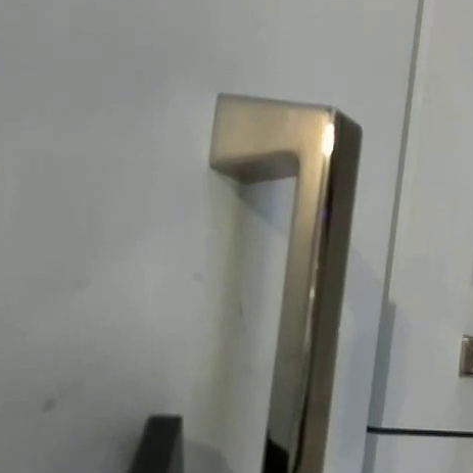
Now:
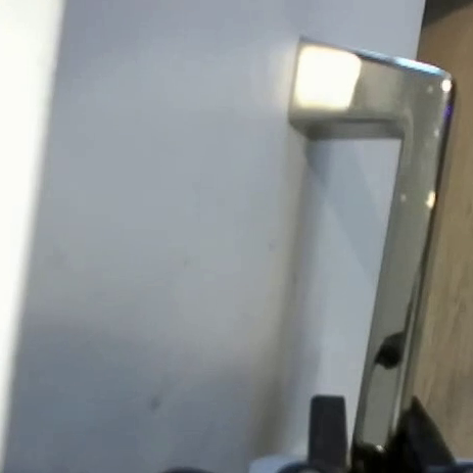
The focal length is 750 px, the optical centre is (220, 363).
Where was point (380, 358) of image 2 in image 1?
moved
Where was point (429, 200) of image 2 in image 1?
moved
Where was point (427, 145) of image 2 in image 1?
moved
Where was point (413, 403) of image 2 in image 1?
on the gripper
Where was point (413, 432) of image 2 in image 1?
on the gripper
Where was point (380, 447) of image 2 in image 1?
on the gripper
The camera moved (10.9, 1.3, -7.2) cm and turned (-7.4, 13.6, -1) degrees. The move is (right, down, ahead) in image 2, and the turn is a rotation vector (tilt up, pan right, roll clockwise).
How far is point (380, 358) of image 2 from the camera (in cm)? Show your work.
Match in image 1: it moved, so can't triangulate
Estimated depth ≈ 15.4 cm
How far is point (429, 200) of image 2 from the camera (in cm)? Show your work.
Match in image 1: it moved, so can't triangulate
Estimated depth ≈ 15.0 cm
